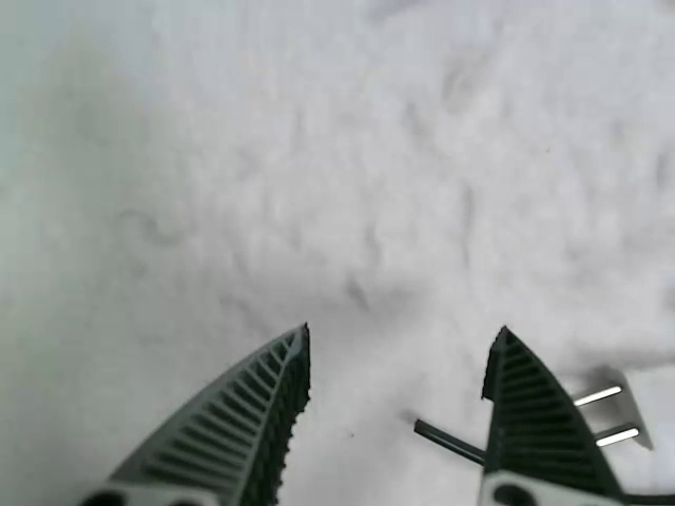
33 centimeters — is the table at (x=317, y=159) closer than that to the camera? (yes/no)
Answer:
yes
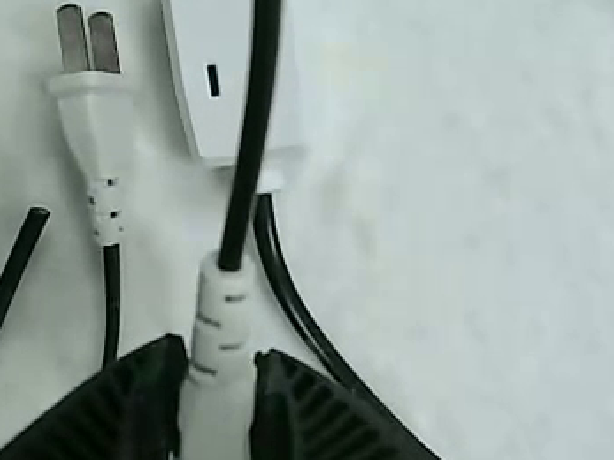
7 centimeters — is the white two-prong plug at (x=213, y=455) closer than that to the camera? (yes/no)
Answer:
no
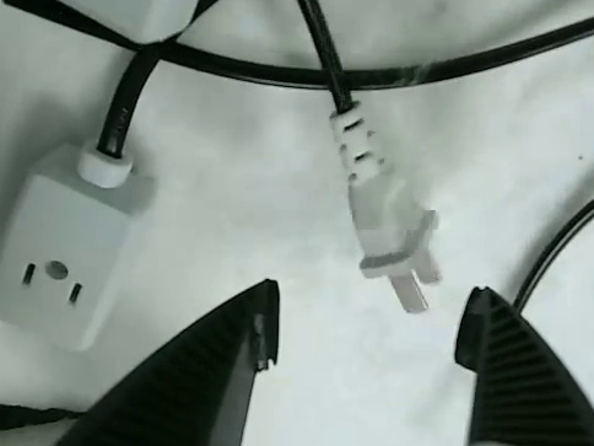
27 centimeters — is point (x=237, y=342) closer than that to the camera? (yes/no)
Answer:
yes
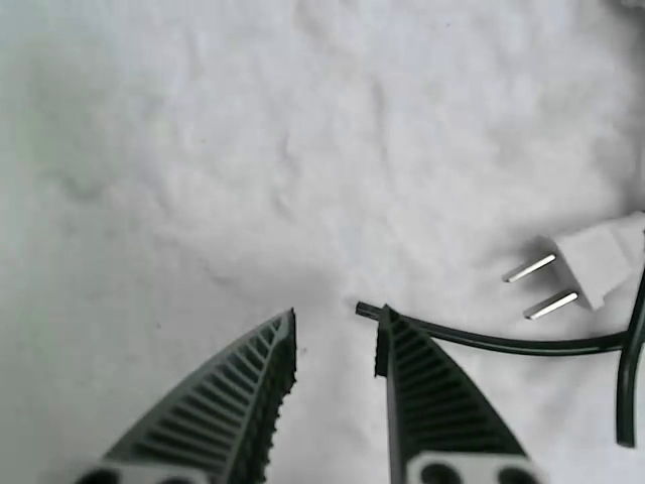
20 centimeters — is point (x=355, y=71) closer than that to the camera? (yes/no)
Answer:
yes
